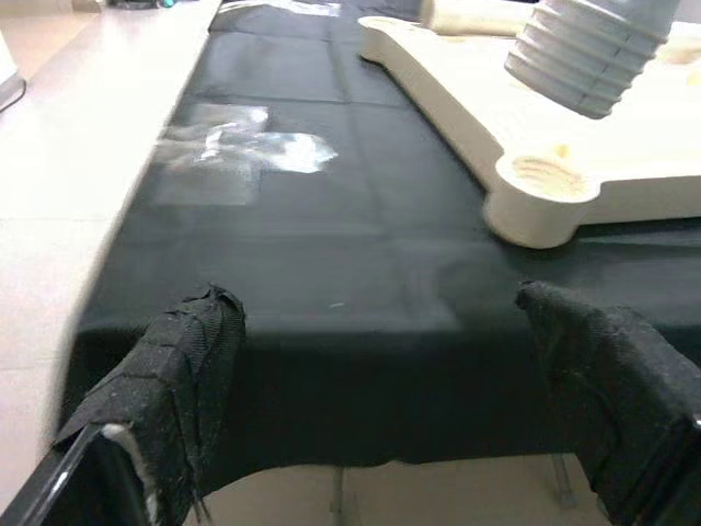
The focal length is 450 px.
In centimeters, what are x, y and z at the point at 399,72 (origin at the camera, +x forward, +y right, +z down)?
(43.2, 4.5, -18.7)

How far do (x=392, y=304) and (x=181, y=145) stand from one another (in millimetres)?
183

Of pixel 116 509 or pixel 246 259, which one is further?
pixel 246 259

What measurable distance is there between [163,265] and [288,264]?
0.056 meters

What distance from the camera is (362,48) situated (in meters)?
0.488

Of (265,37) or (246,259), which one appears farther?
(265,37)

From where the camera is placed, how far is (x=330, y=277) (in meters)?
0.206

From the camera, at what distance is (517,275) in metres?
0.227

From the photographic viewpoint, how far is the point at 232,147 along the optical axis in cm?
29.3

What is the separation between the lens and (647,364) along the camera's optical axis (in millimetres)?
66

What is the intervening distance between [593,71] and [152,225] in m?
0.204

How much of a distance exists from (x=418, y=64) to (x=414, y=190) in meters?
0.169

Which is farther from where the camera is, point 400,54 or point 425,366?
point 400,54

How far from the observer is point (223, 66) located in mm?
413

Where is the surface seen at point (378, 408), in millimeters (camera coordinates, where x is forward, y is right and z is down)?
(190, 11, 62)

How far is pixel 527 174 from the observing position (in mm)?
245

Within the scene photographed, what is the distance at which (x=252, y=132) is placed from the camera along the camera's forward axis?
31.4cm

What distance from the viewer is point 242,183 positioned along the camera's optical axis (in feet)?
0.852

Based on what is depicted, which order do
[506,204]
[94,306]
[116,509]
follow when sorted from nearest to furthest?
[116,509]
[94,306]
[506,204]

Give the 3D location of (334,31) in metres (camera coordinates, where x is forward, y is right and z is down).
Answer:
(0.572, -0.025, -0.302)

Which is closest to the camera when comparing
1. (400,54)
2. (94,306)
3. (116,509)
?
(116,509)

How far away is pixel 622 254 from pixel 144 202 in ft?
0.875

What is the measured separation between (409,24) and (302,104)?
7.45 inches
